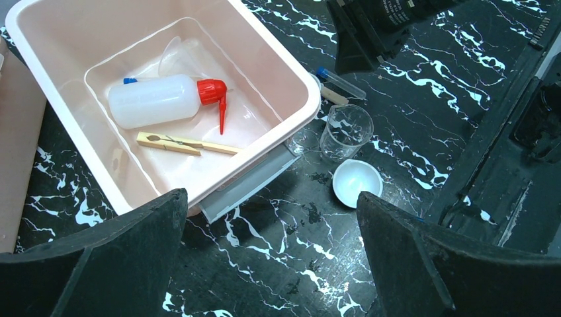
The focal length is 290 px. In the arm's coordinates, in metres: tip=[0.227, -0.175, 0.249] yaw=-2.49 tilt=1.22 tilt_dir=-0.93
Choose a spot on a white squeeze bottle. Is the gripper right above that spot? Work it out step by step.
White squeeze bottle: pixel (164, 99)
Where the gripper would land: (265, 235)
Gap right in the image ~ -0.137 m
Gap up in the image ~ 0.167 m
Image right, in the arm's axes = (cos(yaw), sin(yaw)) = (cos(-2.49), sin(-2.49)) = (-0.795, -0.606)
Image up, in the arm's axes = (-sin(yaw), cos(yaw)) = (0.606, -0.795)
Move = gap right * image right + gap up * image up = -0.137 * (-0.795, -0.606) + 0.167 * (0.606, -0.795) = (0.210, -0.050) m
Goal = tip + move = (0.227, -0.175) + (0.210, -0.050) = (0.437, -0.225) m
Length of the move = sqrt(0.210**2 + (-0.050)**2) = 0.216 m
Lined up (within 0.02 m)? 0.216 >= 0.02, so no
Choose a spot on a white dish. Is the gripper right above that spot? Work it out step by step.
White dish: pixel (357, 177)
Where the gripper would land: (265, 235)
Gap right in the image ~ 0.121 m
Gap up in the image ~ 0.074 m
Image right, in the arm's axes = (cos(yaw), sin(yaw)) = (cos(-2.49), sin(-2.49)) = (-0.795, -0.606)
Image up, in the arm's axes = (-sin(yaw), cos(yaw)) = (0.606, -0.795)
Move = gap right * image right + gap up * image up = 0.121 * (-0.795, -0.606) + 0.074 * (0.606, -0.795) = (-0.051, -0.132) m
Goal = tip + move = (0.227, -0.175) + (-0.051, -0.132) = (0.176, -0.307) m
Length of the move = sqrt((-0.051)**2 + (-0.132)**2) = 0.142 m
Lined up (within 0.02 m)? 0.142 >= 0.02, so no
